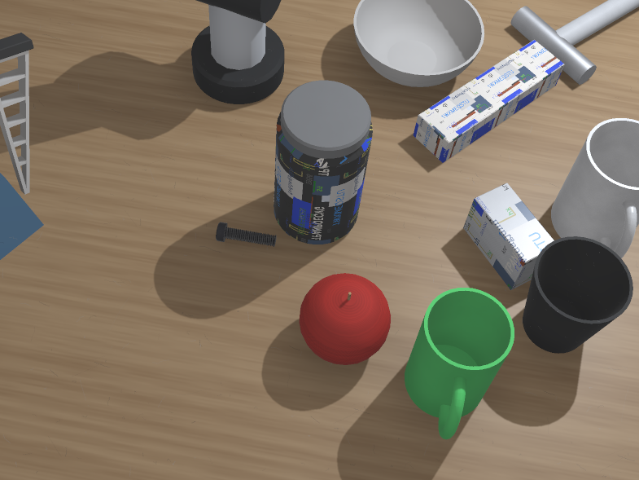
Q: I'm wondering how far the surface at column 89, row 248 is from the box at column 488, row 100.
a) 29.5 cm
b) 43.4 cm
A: b
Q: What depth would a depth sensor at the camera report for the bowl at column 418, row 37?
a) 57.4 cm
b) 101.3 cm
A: b
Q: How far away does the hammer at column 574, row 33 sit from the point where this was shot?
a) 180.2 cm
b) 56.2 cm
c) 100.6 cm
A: c
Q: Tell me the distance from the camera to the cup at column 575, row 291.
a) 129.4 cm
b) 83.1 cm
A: b
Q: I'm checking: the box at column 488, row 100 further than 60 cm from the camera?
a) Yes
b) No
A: a
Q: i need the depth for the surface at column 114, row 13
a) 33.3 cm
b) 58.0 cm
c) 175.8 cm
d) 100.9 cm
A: d
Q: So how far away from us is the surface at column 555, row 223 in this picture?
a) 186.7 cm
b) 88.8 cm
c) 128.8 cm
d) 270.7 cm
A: b
